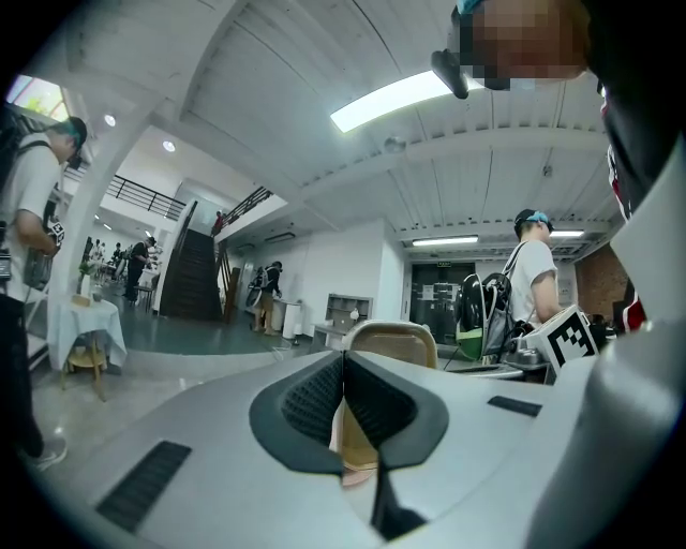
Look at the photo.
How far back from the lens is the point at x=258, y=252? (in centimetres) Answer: Approximately 611 centimetres.
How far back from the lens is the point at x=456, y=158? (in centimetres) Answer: Approximately 160 centimetres.
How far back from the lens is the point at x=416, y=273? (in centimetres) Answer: Approximately 550 centimetres.
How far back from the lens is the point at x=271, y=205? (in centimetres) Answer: Approximately 322 centimetres.
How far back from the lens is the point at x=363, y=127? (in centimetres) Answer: Approximately 148 centimetres.
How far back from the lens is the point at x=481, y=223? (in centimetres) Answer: Approximately 280 centimetres.
